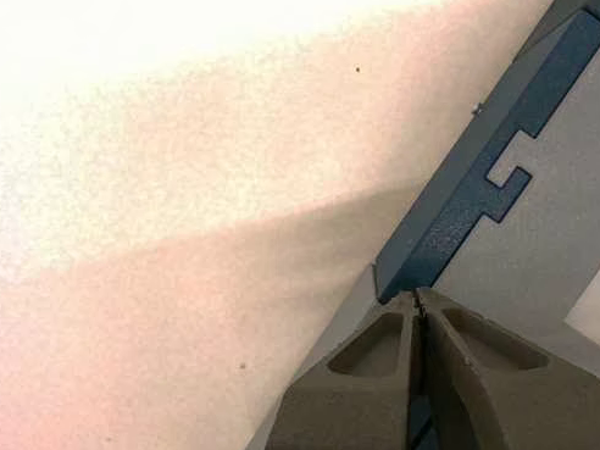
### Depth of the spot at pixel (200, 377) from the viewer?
About 17.0 cm

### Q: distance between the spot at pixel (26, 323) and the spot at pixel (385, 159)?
About 12.1 cm

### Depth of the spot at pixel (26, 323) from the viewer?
About 17.5 cm

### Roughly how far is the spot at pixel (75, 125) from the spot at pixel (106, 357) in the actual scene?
About 7.1 cm

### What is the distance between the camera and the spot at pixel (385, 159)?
About 15.7 cm

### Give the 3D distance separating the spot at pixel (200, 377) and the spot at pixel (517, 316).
About 9.8 cm

